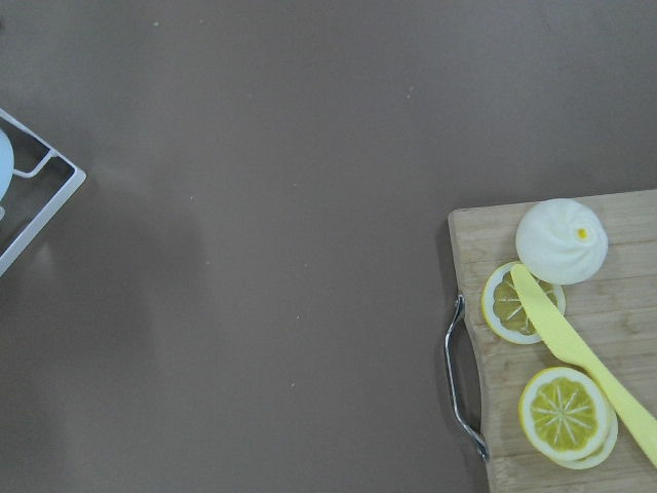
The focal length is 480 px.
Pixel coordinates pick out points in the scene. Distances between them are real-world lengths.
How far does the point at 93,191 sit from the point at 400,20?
0.917ft

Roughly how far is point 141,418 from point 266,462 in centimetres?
9.4

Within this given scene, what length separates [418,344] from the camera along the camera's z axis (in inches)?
13.66

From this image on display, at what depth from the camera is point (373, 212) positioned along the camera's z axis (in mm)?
363

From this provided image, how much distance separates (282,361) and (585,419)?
205mm

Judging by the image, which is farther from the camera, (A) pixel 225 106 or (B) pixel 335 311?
(A) pixel 225 106

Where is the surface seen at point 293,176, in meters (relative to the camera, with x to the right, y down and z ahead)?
(-0.028, -0.056, 0.367)

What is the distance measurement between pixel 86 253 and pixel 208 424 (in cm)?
15.5

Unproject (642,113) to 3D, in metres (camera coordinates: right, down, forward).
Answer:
(0.250, -0.109, 0.380)

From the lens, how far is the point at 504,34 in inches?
15.35

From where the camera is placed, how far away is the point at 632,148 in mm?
374

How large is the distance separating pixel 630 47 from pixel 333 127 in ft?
0.836

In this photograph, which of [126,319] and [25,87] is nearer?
[126,319]

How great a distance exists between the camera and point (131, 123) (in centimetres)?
37.3

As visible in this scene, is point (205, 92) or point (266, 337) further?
point (205, 92)

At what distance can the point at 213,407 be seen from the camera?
33.8 centimetres

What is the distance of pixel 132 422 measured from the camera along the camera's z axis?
33.6 centimetres

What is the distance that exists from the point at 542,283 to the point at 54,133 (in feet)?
1.255

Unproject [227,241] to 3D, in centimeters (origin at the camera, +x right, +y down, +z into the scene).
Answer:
(-7.6, -0.6, 35.8)

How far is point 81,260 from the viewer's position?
0.355 m

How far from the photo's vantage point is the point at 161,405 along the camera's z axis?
1.108 ft
